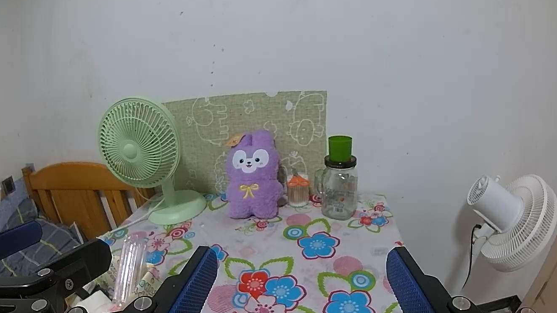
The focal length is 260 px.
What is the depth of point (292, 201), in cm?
66.3
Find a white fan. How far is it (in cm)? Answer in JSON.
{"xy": [518, 213], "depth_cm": 49.9}
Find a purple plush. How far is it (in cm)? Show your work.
Pixel: (255, 190)
Opposite edges: (228, 178), (277, 172)
Size in the image = √((277 − 228)² + (178 − 172)²) = 49 px
Actual size ≈ 12.0 cm
Distance = focal length × actual size / size in the image = 260 × 12.0 / 49 = 63.7 cm
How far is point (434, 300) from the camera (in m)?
0.08
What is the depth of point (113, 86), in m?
0.63
